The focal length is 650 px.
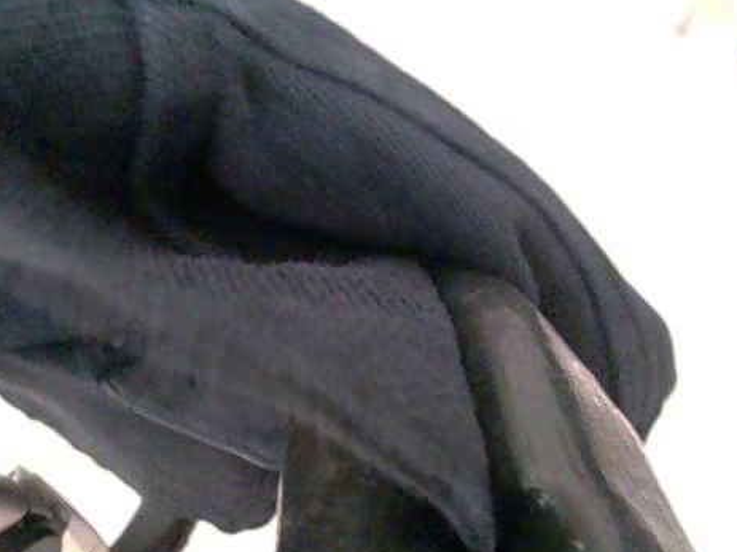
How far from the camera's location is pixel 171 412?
11.2 centimetres

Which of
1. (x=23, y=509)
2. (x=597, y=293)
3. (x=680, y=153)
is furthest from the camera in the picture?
(x=680, y=153)

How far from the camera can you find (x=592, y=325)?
0.102 metres

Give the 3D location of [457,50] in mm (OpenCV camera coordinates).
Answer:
(124, -318, 916)

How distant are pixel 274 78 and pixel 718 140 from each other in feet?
2.922

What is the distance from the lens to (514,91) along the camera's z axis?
2.885 ft

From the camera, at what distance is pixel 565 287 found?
9.6 cm

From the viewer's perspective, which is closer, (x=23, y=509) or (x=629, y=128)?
(x=23, y=509)

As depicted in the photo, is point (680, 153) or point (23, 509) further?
point (680, 153)

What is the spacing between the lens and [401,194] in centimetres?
7.6

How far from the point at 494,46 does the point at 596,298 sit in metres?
0.889

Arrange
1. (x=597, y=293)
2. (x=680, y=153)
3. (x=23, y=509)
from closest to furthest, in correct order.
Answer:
(x=597, y=293) → (x=23, y=509) → (x=680, y=153)

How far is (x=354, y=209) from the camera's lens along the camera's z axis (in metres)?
0.077

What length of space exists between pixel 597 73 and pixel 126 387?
898 mm

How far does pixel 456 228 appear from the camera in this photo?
79mm

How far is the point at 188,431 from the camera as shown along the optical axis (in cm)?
11.6

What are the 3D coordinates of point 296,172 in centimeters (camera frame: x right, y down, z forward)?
(-0.8, -1.2, 7.4)

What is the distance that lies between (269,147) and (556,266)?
46 mm

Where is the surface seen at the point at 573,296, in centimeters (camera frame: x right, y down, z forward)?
(3.0, 0.3, 9.8)

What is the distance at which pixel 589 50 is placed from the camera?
0.905 m

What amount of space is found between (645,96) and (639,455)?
905mm
